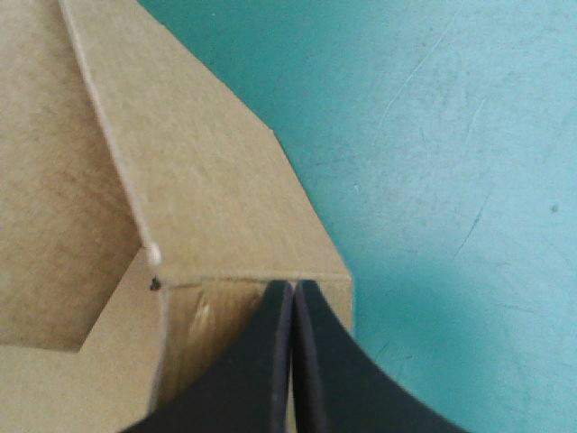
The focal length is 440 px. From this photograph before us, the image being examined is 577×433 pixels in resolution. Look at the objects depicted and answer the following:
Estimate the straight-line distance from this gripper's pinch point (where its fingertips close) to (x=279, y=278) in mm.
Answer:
15

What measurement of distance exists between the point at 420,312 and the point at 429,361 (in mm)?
25

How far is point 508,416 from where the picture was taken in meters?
0.222

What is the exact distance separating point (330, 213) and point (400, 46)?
107mm

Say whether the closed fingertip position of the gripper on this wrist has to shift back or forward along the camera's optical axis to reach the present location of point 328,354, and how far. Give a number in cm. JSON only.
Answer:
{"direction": "back", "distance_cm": 4.0}

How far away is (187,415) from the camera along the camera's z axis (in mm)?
62

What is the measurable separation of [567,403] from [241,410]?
0.219 meters

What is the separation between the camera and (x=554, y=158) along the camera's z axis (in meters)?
0.232

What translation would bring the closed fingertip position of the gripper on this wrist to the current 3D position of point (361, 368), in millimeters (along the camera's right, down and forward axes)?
(12, -2, -44)

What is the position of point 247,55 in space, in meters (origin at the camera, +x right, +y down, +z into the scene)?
(-0.026, -0.092, 0.292)

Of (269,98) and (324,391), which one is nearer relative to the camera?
(324,391)

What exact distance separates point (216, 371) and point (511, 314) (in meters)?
0.200

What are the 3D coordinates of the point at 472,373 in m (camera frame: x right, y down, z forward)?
(0.095, 0.091, 0.230)

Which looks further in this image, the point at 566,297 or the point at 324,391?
the point at 566,297

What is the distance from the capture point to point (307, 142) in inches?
10.72

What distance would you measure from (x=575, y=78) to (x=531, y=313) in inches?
4.88

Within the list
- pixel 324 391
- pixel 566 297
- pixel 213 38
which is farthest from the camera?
pixel 213 38

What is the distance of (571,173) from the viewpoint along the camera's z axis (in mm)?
229

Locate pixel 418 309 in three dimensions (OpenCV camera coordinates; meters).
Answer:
(0.071, 0.062, 0.241)

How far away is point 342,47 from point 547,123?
122 mm

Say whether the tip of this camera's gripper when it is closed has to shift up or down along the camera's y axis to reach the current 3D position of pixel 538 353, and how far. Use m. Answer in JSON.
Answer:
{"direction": "down", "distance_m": 0.046}

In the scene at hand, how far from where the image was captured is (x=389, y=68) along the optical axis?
0.264 metres

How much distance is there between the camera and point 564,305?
0.222 meters

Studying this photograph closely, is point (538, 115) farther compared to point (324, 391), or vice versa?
point (538, 115)

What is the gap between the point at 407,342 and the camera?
0.789 feet

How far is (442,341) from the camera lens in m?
0.236

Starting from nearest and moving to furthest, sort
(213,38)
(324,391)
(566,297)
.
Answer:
(324,391) < (566,297) < (213,38)
